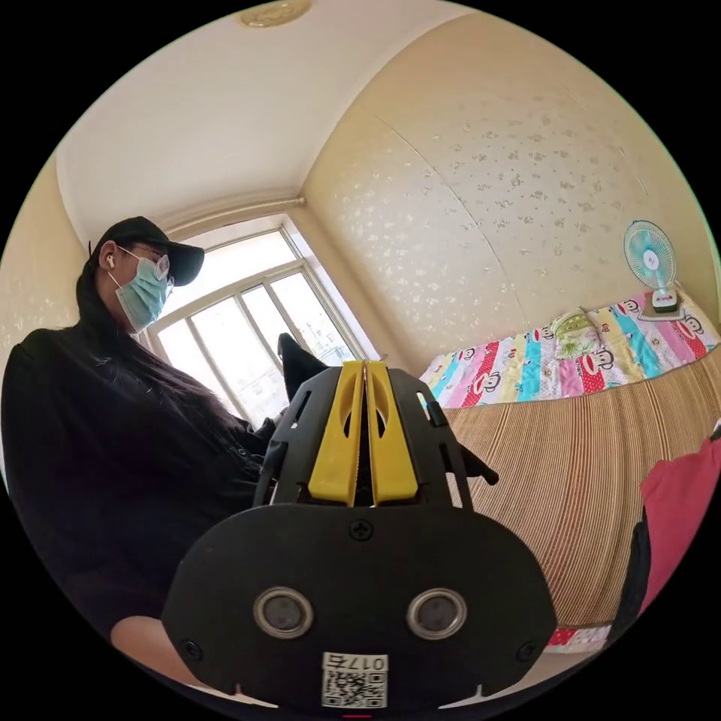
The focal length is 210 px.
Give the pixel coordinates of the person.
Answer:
(98, 420)

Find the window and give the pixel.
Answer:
[248,323]

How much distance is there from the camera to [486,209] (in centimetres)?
106.4

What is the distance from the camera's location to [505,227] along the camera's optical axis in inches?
41.37

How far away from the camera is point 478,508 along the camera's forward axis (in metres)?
0.54

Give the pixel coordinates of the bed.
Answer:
[571,488]

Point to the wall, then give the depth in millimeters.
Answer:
[480,226], 1172 millimeters

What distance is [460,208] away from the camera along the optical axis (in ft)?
3.90

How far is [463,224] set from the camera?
4.113 feet

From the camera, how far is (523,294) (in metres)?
1.20

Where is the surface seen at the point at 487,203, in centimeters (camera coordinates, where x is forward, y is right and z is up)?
(103.6, 88.8, 116.0)

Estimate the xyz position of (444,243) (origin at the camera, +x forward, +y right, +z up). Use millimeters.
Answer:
(1435, 678, 1008)

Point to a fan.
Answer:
(651,265)

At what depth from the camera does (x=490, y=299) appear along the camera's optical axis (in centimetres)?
141.9

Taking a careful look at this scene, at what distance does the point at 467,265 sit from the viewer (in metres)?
1.41
